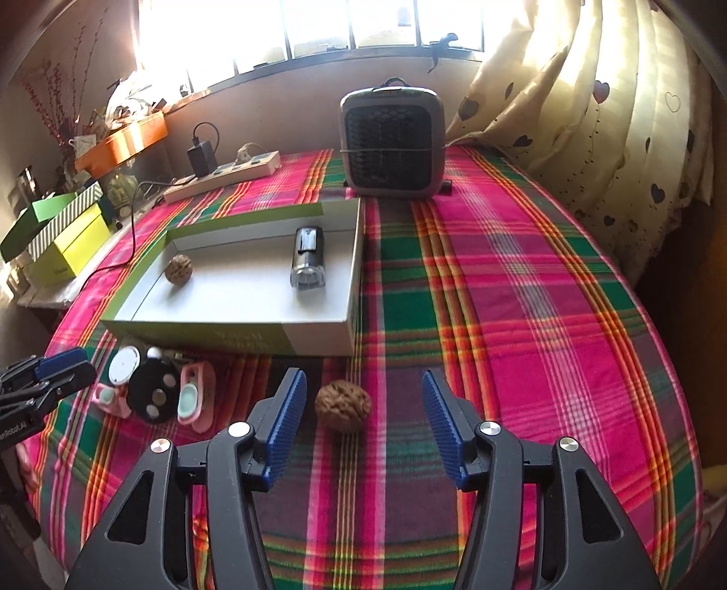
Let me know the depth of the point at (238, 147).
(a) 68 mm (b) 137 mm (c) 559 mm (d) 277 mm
c
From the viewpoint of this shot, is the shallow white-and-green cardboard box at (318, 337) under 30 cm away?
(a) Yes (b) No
a
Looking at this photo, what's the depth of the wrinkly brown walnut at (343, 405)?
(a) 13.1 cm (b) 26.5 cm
a
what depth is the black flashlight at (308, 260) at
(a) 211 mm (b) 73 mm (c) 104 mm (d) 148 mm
a
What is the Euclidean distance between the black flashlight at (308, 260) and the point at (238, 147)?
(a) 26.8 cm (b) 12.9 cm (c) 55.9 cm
c
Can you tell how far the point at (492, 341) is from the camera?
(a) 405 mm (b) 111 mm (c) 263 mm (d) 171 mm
d
